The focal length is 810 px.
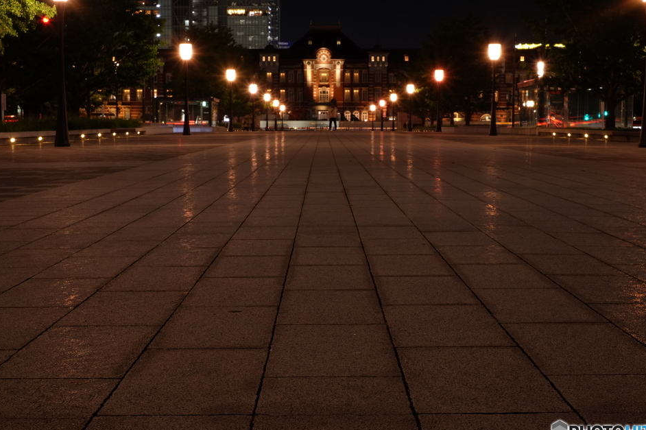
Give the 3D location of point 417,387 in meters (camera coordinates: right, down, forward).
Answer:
(0.47, 0.87, 4.05)

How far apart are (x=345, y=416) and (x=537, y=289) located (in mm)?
3092

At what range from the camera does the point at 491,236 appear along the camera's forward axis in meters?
9.01

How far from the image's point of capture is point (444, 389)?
401 cm

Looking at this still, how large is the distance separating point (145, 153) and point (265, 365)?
953 inches

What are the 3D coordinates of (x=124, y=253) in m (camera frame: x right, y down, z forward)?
(-1.97, 0.38, 7.98)

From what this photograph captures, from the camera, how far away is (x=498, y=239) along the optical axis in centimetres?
876

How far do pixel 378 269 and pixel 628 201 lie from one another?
22.3ft

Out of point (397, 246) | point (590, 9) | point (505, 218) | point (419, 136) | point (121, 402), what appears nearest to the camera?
point (121, 402)

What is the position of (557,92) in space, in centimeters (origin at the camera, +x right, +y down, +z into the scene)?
(1390, -722, 4779)

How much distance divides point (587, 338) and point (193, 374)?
2.39 meters

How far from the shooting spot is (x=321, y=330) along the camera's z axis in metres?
5.12

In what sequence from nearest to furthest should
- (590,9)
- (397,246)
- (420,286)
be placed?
(420,286), (397,246), (590,9)

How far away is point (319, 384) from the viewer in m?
4.10

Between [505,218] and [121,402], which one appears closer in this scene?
[121,402]

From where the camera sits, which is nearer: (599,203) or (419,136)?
(599,203)

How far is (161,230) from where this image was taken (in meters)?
9.56

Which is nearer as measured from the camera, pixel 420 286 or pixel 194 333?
pixel 194 333

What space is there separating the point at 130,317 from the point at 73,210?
6403 millimetres

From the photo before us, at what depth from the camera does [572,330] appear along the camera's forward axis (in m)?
5.09

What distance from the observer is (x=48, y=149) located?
1153 inches

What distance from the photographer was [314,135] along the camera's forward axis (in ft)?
201

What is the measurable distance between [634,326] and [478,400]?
72.7 inches
